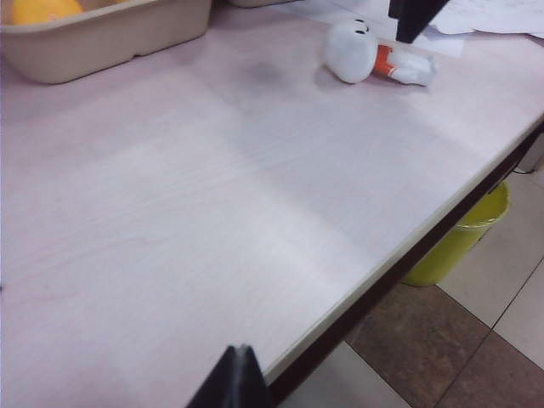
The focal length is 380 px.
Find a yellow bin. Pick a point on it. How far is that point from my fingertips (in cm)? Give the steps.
Where the fingertips would meet: at (241, 359), depth: about 9.5 cm
Yellow bin: at (463, 240), depth: about 80.7 cm
Ahead = object depth - fingertip depth = 80.7 - 9.5 = 71.2 cm
Right of the fingertips: about 39.3 cm
Down from the fingertips: about 3.5 cm
Distance = sqrt(ahead^2 + right^2 + down^2) = sqrt(71.2^2 + 39.3^2 + 3.5^2) = 81.4 cm
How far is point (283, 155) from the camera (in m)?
0.241
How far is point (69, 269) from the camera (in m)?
0.183
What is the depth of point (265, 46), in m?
0.326
